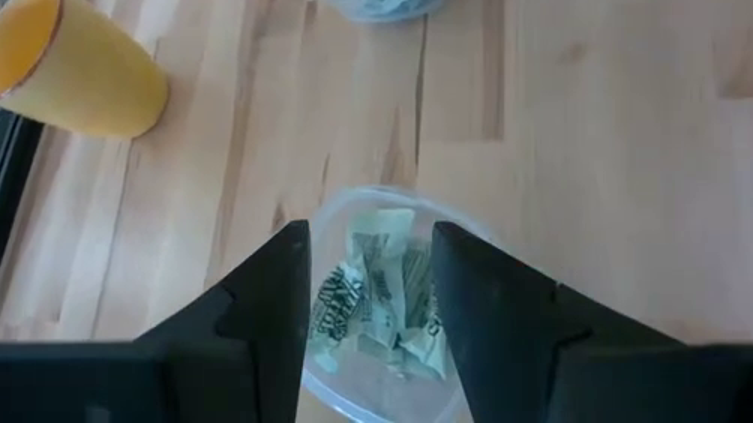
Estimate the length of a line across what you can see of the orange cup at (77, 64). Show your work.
Real size ≈ 7.9 cm
Endpoints: (48, 123), (102, 14)
Apparent size = √((102 − 48)² + (123 − 14)²) = 122 px
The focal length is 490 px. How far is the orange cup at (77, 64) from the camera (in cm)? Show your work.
Distance from the camera = focal length × real size ÷ apparent size = 490 × 7.9 ÷ 122 = 31.7 cm
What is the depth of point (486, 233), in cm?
22.9
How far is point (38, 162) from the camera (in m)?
0.428
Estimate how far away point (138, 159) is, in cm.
36.5
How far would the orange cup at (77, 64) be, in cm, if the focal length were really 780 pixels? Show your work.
Distance from the camera = focal length × real size ÷ apparent size = 780 × 7.9 ÷ 122 = 50.5 cm
